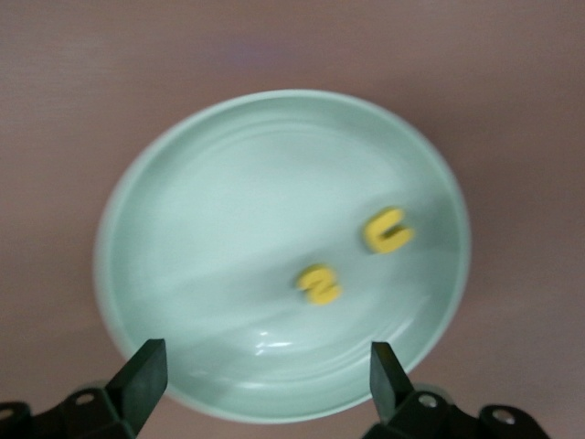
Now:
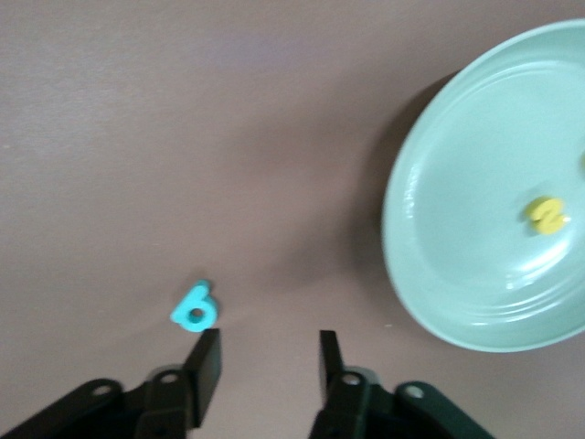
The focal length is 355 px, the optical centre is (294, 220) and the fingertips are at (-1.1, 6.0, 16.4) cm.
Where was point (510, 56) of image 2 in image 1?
[259, 115]
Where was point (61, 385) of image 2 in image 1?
out of view
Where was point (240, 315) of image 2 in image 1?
out of view
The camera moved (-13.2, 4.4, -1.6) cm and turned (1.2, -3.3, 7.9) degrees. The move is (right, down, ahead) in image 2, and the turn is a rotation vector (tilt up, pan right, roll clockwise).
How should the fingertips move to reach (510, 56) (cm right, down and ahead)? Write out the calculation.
Match in image 1: (259, 115)
Lens distortion: small
Corrected for the turn = (259, 115) rotated by (-1.2, 3.3, -7.9) degrees = (266, 128)
Shift in x = 266 − 510 = -244 px
Pixels from centre = 266 − 294 = -28 px
Depth = (focal length × move right − pixels from centre × move ahead) / shift = (355 × (-13.2) − (-28) × (-1.6)) / (-244) = (-4686 − 44.8) / (-244) = -4730.8 / (-244) = 19.4 cm
Right of the camera ≈ 12.0 cm
Down from the camera ≈ -9.1 cm
Offset = (right, down, depth) − fingertips = (12.0, -9.1, 19.4) − (-1.1, 6.0, 16.4) = (13.1, -15.1, 3.0) cm
Between the fingers? no
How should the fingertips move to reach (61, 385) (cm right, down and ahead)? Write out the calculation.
Match in image 1: out of view, so can't triangulate
Depth by eye ≈ 23.7 cm
Right of the camera ≈ -15.8 cm
Down from the camera ≈ 11.1 cm
Offset = (right, down, depth) − fingertips = (-15.8, 11.1, 23.7) − (-1.1, 6.0, 16.4) = (-14.7, 5.1, 7.3) cm
Between the fingers? no
